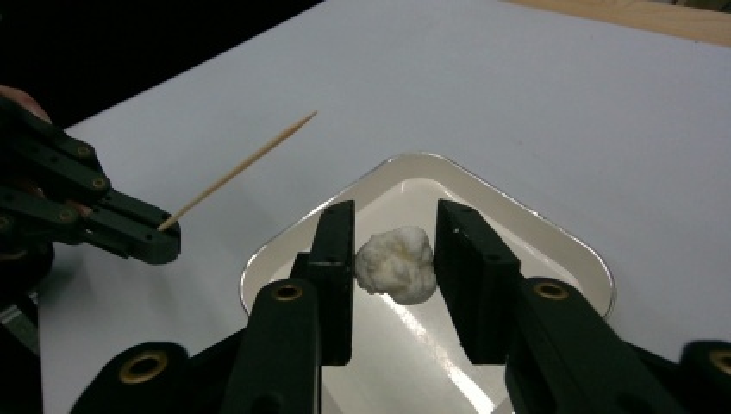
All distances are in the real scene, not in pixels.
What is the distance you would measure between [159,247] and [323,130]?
180 mm

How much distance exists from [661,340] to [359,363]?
0.136 m

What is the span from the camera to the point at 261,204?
276 mm

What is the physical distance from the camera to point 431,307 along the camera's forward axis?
19.3cm

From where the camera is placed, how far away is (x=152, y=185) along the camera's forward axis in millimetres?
321

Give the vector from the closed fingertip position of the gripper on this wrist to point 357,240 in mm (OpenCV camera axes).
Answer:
(-13, 15, 121)

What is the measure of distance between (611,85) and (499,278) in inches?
11.16

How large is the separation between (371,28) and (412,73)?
127 millimetres

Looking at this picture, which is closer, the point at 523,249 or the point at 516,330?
the point at 516,330

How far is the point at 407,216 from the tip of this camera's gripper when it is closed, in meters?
0.126

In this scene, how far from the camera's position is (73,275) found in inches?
10.58

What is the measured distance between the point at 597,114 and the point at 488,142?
7.8cm

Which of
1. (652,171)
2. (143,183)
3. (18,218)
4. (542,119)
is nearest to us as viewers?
(18,218)

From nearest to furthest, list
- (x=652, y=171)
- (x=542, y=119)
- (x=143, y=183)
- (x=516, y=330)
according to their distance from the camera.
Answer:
(x=516, y=330), (x=652, y=171), (x=542, y=119), (x=143, y=183)

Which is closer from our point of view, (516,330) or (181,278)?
(516,330)

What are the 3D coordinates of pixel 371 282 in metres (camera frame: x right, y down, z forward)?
(0.002, 0.018, 0.087)

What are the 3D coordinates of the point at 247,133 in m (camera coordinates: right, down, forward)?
(-0.108, -0.067, 0.343)

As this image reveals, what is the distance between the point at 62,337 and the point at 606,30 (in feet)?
1.571

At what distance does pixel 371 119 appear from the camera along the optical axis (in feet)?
1.038

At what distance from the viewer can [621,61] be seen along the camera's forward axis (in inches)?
11.67

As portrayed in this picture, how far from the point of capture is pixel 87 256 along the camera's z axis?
0.278 meters

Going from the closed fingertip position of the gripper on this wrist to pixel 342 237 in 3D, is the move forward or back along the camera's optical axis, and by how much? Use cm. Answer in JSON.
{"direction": "back", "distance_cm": 2.8}

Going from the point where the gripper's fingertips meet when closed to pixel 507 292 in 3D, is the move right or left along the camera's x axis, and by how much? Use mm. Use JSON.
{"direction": "right", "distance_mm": 19}

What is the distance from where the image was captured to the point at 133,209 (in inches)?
7.39

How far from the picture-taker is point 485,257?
7.2 cm

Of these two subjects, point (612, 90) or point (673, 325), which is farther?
point (612, 90)

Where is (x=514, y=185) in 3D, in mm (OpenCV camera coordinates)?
(95, -13, 238)
